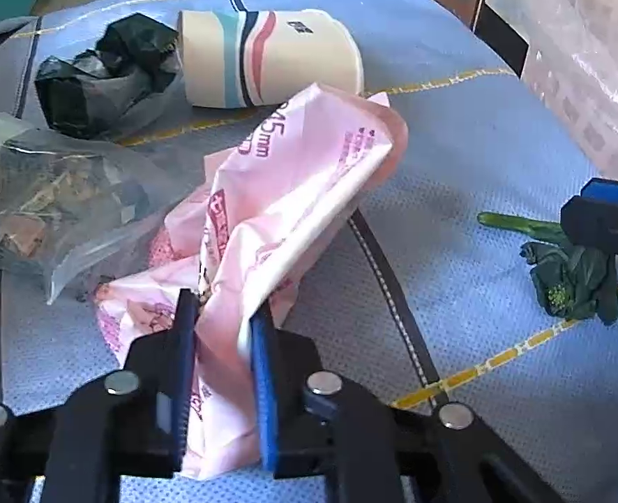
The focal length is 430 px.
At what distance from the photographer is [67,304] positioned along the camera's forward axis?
153 millimetres

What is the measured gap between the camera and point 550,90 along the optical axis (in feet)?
0.75

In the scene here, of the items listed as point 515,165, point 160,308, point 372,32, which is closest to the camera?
point 160,308

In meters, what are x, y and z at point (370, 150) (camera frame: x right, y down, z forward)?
(0.017, -0.027, 0.114)

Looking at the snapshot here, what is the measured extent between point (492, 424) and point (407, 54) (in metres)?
0.21

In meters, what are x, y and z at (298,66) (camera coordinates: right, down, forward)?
(-0.003, -0.085, 0.186)

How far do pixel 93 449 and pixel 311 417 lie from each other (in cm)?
3.9

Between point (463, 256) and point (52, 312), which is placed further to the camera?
point (463, 256)

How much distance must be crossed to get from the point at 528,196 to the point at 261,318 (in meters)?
0.16

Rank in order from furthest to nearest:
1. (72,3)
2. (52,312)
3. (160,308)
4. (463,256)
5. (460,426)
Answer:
1. (72,3)
2. (463,256)
3. (52,312)
4. (160,308)
5. (460,426)

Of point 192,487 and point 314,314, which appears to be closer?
point 192,487

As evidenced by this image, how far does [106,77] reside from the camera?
0.17 metres

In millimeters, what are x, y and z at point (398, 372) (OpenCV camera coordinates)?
(34, 44, 151)

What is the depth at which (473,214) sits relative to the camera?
7.36 inches

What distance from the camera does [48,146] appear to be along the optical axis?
0.526ft

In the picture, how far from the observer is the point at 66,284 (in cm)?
15.2

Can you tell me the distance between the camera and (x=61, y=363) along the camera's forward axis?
141 mm

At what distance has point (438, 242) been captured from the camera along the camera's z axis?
0.586 feet

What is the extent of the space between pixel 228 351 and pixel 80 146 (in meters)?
0.13

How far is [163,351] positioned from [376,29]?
255mm

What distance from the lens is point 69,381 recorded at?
0.451 feet

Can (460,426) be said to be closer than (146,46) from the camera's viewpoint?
Yes

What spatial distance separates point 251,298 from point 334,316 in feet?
0.20
